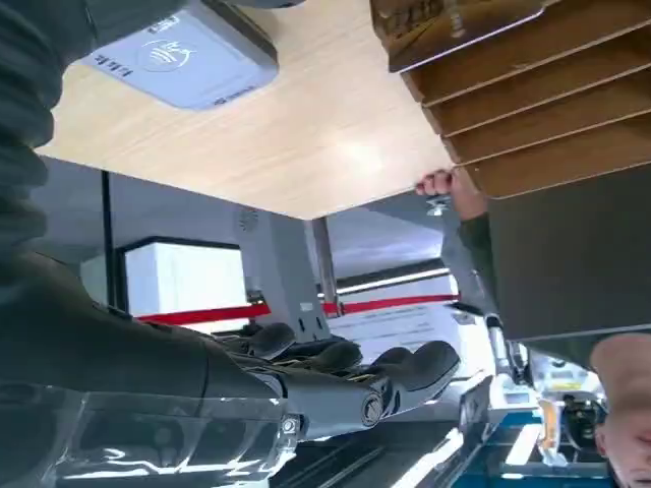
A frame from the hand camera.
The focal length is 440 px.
* **camera range to pixel (164, 42):** 10.0 in
* **pixel (161, 210)-pixel (304, 325) closer to camera:** pixel (304, 325)
* **pixel (552, 455) vs pixel (504, 261) nearer:** pixel (504, 261)
* **dist pixel (638, 196) to pixel (552, 455):** 77.4 in
* **viewer distance to pixel (638, 196):** 12.4 in
